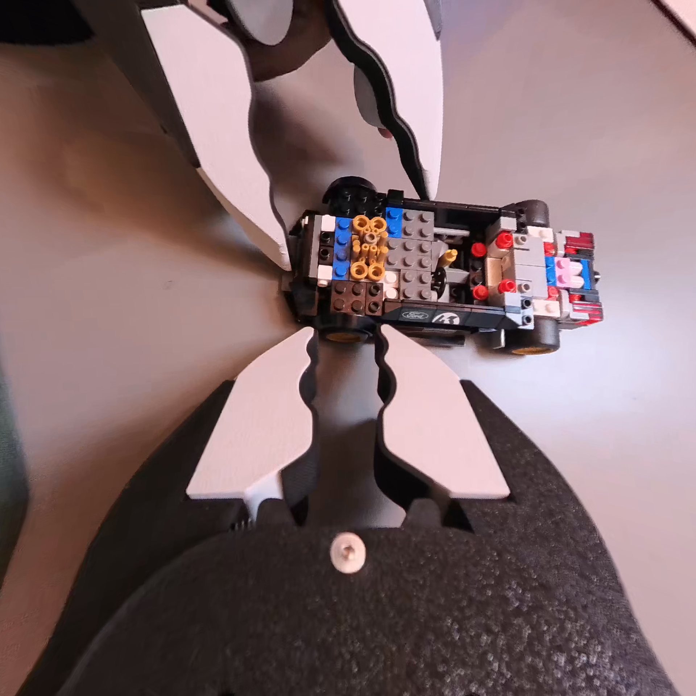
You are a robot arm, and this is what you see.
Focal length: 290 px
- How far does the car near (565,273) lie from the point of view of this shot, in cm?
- 14.7 cm from the camera.
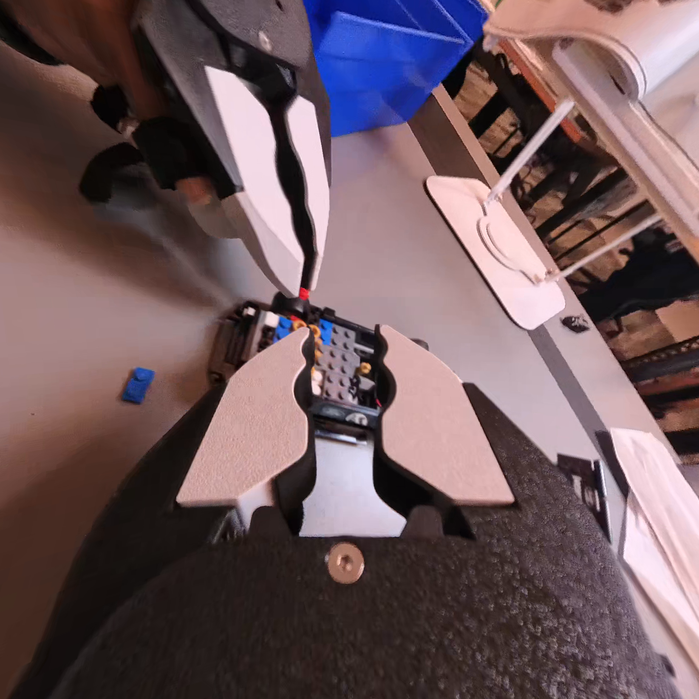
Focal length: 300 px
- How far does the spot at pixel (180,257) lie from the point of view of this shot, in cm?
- 18.1 cm from the camera.
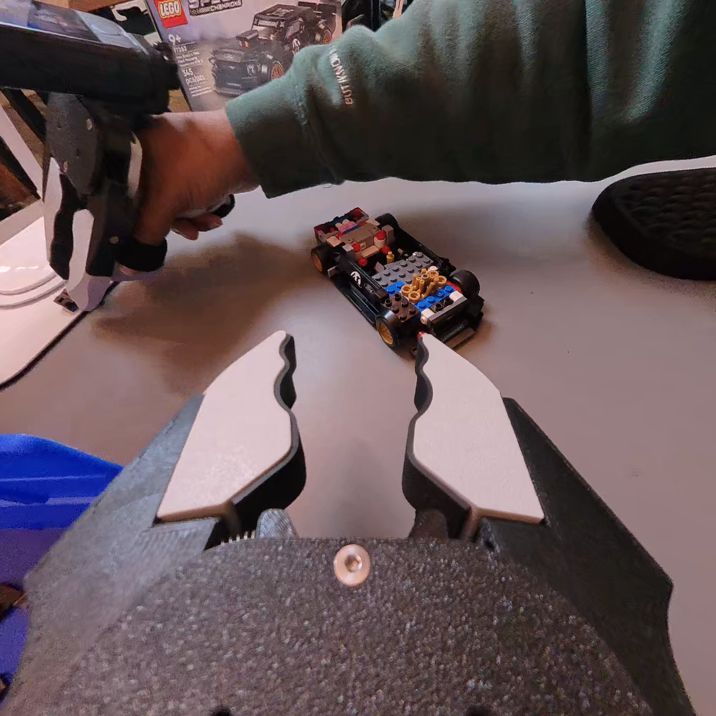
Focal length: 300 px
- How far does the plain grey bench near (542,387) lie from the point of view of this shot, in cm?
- 19.3 cm from the camera.
